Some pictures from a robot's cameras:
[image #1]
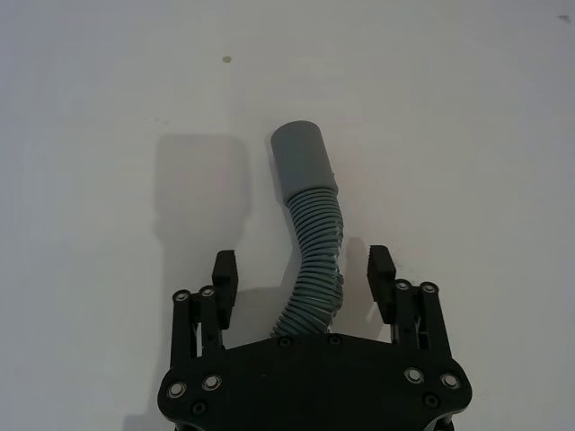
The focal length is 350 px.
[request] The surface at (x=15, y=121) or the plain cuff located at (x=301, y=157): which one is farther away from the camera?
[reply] the surface at (x=15, y=121)
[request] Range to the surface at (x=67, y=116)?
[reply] 21.9 cm
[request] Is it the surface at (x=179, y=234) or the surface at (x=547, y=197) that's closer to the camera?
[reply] the surface at (x=179, y=234)
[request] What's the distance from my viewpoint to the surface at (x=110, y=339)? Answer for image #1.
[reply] 16.5 cm
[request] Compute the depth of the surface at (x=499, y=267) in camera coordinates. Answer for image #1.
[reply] 20.0 cm
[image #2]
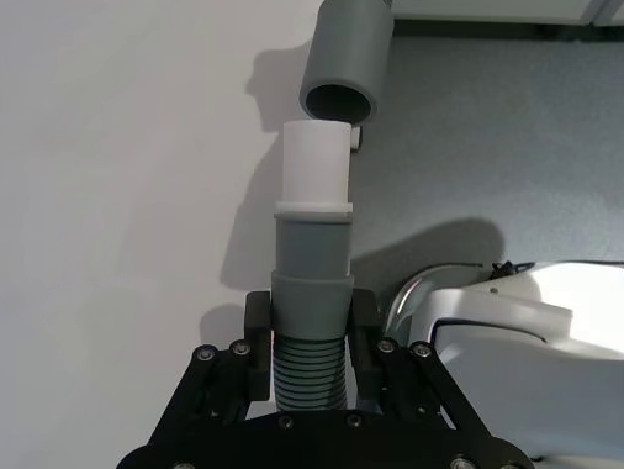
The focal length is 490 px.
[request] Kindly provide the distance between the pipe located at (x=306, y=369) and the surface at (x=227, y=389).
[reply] 3.7 cm
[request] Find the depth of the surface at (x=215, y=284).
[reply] 25.4 cm
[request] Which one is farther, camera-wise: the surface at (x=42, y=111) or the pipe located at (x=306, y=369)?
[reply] the surface at (x=42, y=111)
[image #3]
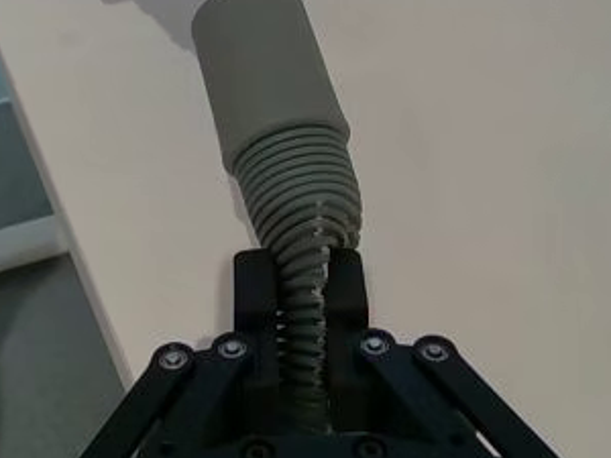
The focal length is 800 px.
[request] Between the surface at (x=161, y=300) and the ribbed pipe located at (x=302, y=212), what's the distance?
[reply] 10.3 cm
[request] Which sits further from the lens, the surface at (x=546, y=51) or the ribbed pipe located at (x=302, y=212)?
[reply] the surface at (x=546, y=51)
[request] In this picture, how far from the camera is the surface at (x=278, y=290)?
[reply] 16.7 cm
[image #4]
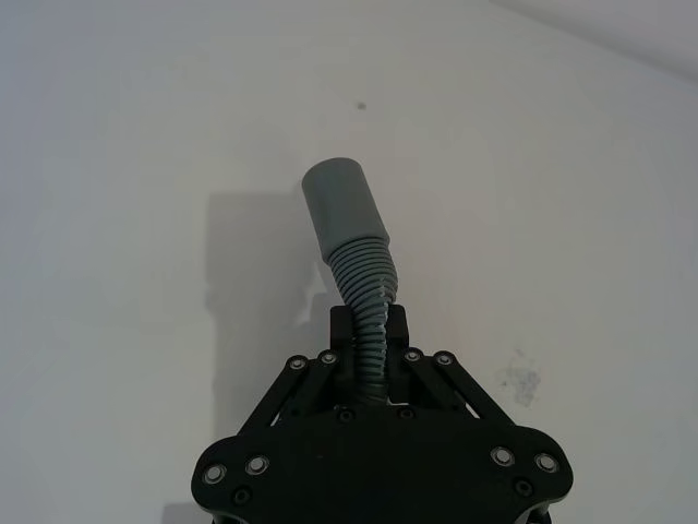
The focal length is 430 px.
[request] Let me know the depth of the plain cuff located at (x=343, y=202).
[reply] 18.4 cm
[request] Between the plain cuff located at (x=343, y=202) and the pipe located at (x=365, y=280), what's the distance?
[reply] 3.6 cm
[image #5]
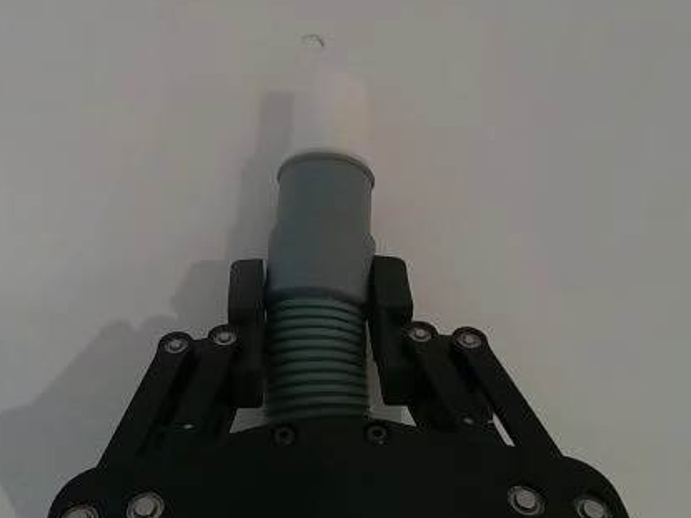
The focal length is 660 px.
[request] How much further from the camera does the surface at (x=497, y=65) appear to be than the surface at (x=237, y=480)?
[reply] 11.3 cm
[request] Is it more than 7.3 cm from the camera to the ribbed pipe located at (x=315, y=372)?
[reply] yep
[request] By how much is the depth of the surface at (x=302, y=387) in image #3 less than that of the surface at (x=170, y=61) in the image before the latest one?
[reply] 11.6 cm
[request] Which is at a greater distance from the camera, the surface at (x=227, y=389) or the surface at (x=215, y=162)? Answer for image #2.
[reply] the surface at (x=215, y=162)
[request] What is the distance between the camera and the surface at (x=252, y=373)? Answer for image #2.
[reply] 15.4 cm
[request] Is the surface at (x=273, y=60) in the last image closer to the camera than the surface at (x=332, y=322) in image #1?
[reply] nope
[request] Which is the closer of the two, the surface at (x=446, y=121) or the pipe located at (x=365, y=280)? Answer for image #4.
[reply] the pipe located at (x=365, y=280)
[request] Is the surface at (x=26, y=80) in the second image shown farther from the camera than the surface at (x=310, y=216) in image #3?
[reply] yep
